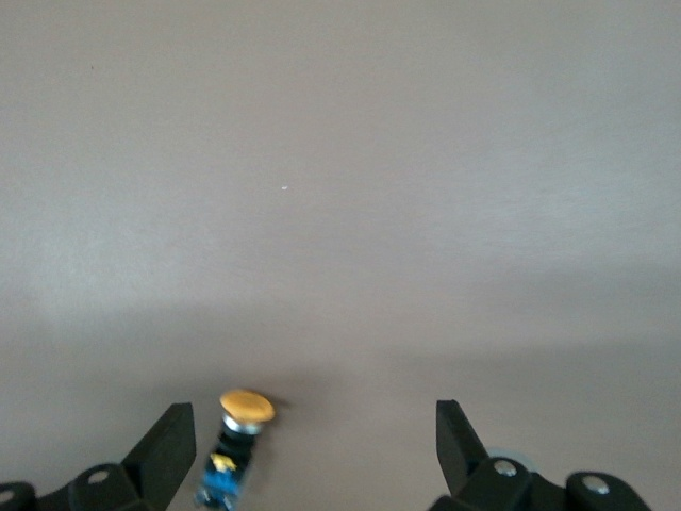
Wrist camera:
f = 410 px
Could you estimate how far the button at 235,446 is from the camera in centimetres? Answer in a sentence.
I'd say 30.7 cm.
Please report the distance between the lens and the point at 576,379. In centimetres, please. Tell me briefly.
Maybe 31.8 cm.
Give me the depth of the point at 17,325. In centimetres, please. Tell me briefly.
Approximately 33.2 cm.
